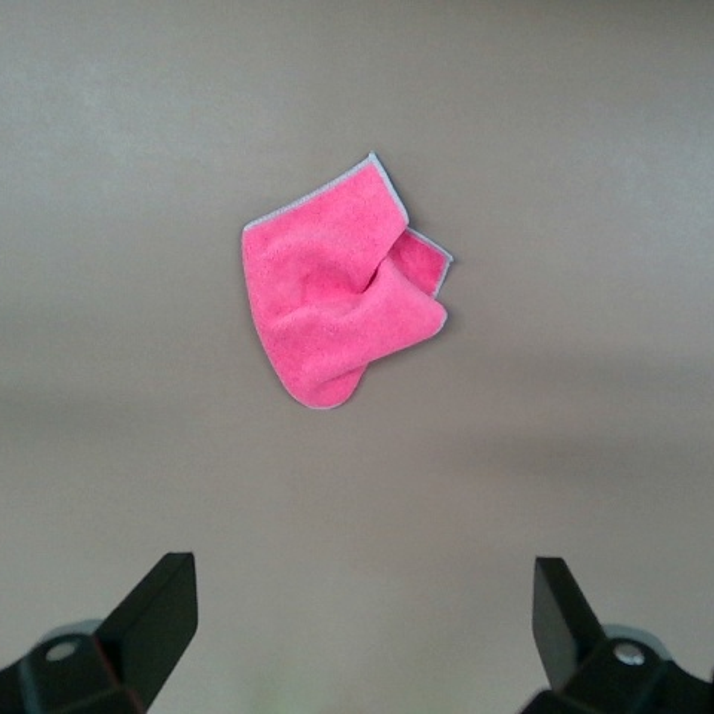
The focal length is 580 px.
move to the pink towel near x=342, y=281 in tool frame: 47 mm to the left; 88 mm up; 388 mm forward
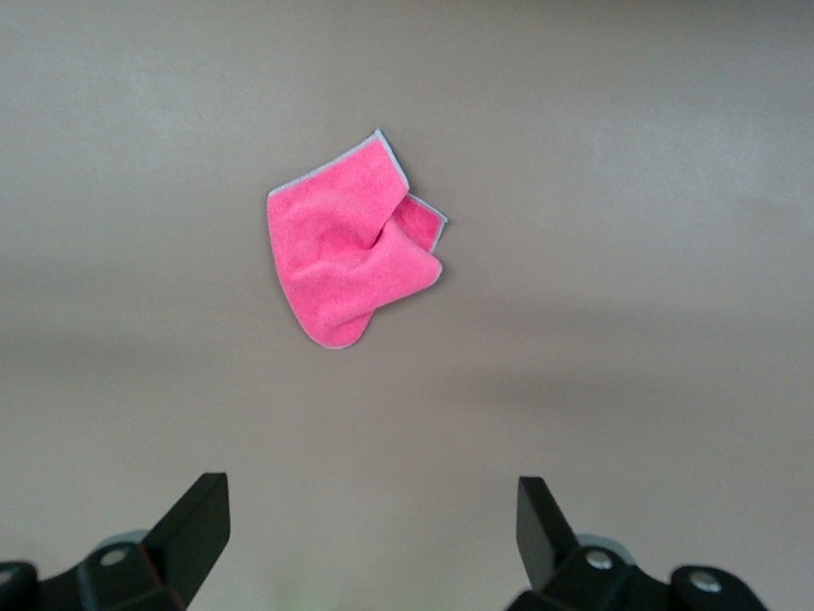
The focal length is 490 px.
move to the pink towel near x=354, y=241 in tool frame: 47 mm to the left; 88 mm up; 389 mm forward
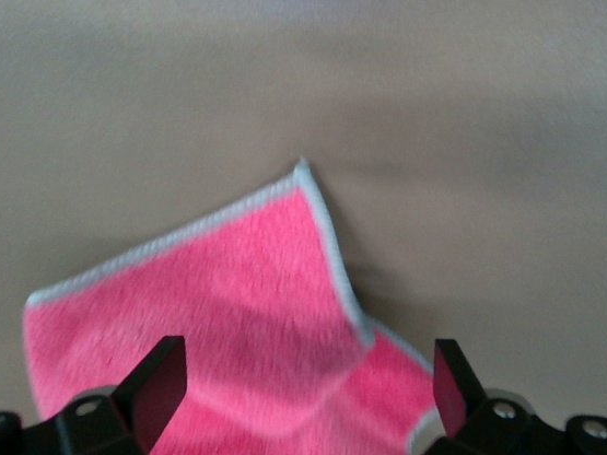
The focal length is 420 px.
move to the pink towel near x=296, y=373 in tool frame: 7 mm to the left; 11 mm down; 2 mm forward
